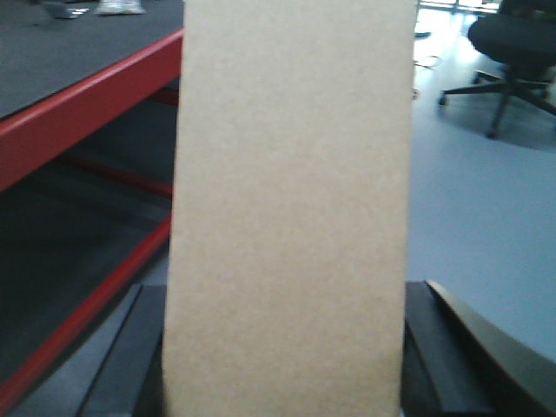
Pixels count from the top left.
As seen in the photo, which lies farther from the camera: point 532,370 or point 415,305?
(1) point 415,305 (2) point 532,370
1
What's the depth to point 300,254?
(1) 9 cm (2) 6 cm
1
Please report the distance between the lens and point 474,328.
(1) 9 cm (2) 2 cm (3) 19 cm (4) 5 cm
1
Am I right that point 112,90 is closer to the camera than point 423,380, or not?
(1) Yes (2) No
2
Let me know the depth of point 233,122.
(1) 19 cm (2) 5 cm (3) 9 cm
3
